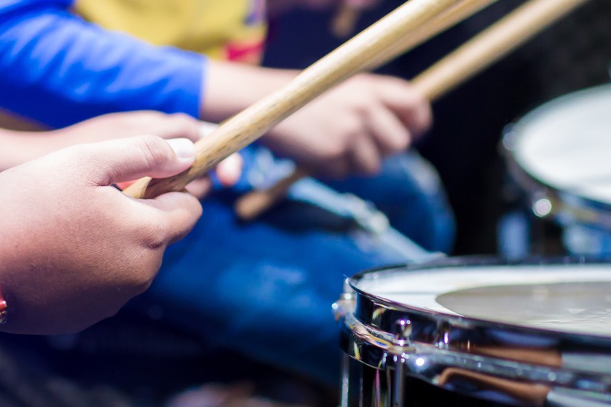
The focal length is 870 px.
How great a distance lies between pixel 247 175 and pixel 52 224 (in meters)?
0.32

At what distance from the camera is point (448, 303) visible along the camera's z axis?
20.2 inches

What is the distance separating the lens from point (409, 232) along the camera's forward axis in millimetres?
1017

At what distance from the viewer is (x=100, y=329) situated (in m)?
0.72

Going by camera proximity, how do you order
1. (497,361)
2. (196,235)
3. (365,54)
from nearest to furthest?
1. (497,361)
2. (365,54)
3. (196,235)

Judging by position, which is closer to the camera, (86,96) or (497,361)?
(497,361)

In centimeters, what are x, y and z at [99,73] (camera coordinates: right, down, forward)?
(-13, -8, 57)

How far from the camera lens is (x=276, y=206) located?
757mm

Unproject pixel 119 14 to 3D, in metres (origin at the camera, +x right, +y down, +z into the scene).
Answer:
(-0.14, -0.14, 0.64)

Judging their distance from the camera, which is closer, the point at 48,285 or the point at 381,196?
the point at 48,285

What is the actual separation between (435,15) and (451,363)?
20 centimetres

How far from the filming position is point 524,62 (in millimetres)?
1406

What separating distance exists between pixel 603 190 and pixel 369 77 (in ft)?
1.11

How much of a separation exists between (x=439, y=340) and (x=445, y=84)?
1.01 feet

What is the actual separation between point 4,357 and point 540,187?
599 millimetres

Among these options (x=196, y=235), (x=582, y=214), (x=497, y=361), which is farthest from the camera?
(x=582, y=214)

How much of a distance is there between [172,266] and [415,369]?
1.03ft

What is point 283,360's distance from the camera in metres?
0.77

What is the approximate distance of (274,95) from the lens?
0.48m

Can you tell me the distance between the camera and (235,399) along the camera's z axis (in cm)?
154

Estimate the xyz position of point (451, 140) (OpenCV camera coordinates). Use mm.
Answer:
(219, -95, 1290)

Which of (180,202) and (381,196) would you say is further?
(381,196)

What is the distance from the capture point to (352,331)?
1.58 ft
